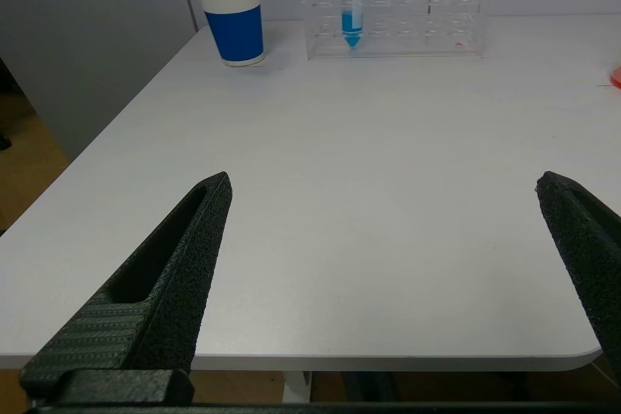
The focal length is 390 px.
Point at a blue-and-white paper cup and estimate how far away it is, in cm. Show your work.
Location: (233, 14)
Edges: (210, 26), (260, 20)
Apparent size = sqrt((260 - 210)**2 + (26 - 20)**2) = 50 px
Real size ~ 6.5 cm
Distance = focal length * real size / apparent size = 390 * 6.5 / 50 = 50.7 cm
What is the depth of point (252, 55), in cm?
52.4
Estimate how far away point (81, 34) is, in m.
0.731
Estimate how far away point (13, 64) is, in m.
0.784
